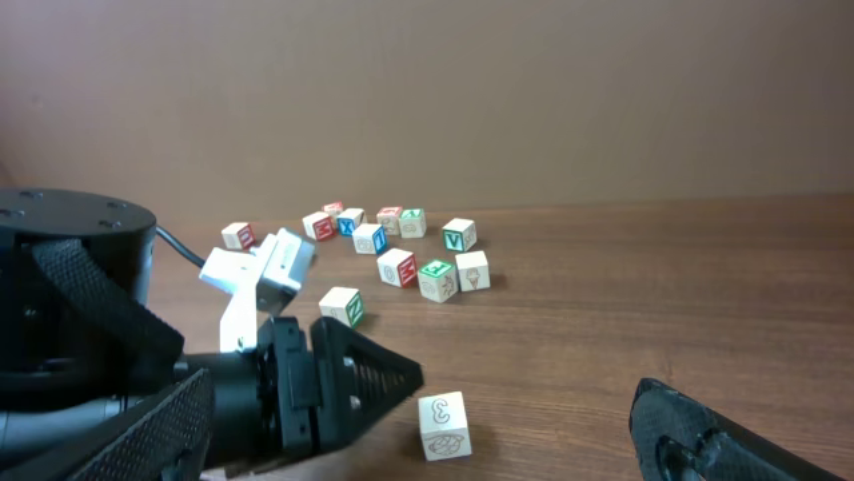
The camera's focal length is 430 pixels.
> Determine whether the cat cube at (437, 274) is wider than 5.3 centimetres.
nope
